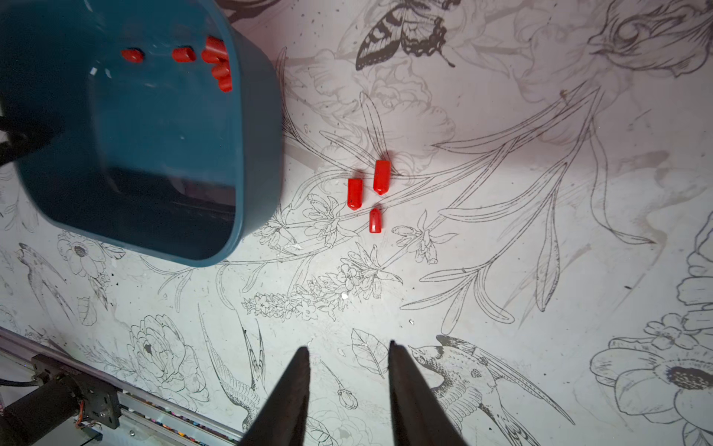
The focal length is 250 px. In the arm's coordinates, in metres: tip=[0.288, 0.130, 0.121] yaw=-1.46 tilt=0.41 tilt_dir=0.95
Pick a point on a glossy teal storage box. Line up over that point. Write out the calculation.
Glossy teal storage box: pixel (154, 174)
Going straight down, the gripper lands at: (396, 258)
Gap right in the picture ≈ -0.251 m
Gap up in the picture ≈ 0.058 m
Picture right, in the arm's axes = (cos(yaw), sin(yaw)) = (cos(-1.46), sin(-1.46)) = (0.111, -0.994)
Picture up, in the arm's axes = (-sin(yaw), cos(yaw)) = (0.994, 0.111)
Move = gap right × picture right + gap up × picture up = -0.251 × (0.111, -0.994) + 0.058 × (0.994, 0.111) = (0.030, 0.256) m
Goal = tip + move = (0.288, 0.130) + (0.030, 0.256) = (0.318, 0.386) m
Distance to move = √(0.030² + 0.256²) = 0.258 m
Lined up before moving (within 0.02 m)? 0.258 ≥ 0.02, so no
